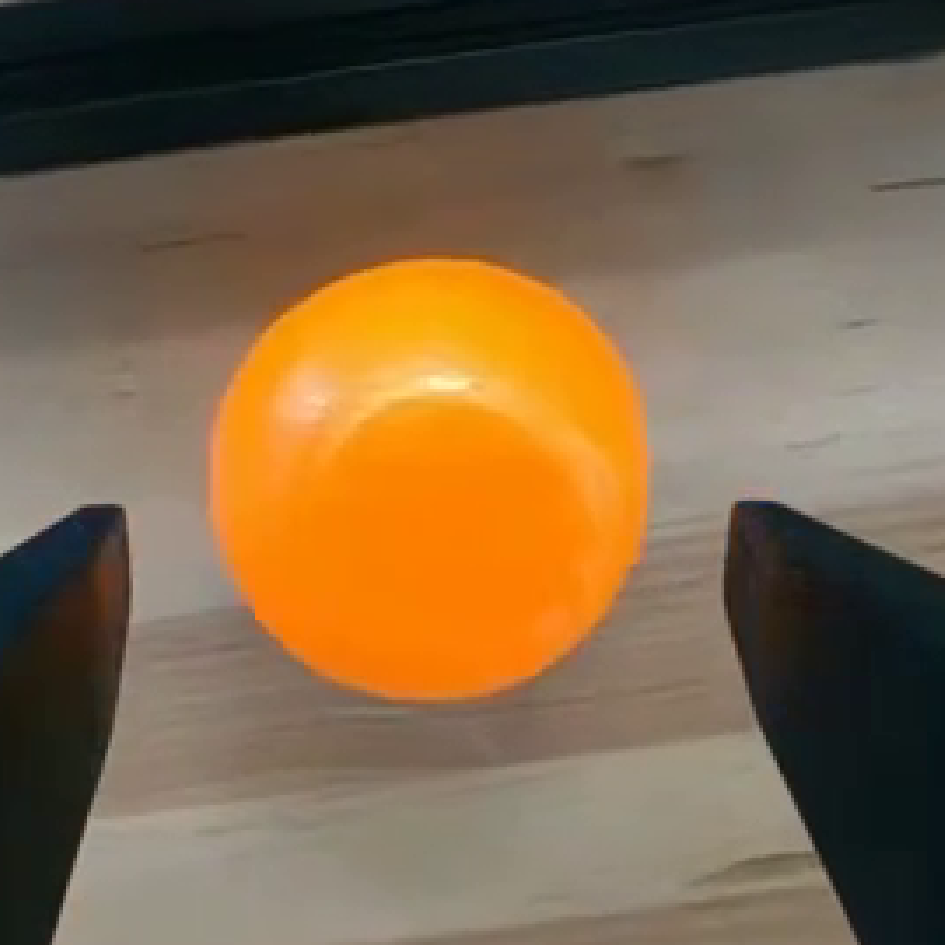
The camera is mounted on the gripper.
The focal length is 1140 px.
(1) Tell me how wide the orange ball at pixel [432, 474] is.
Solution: Approx. 48 mm
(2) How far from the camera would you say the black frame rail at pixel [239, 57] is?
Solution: Approx. 142 mm
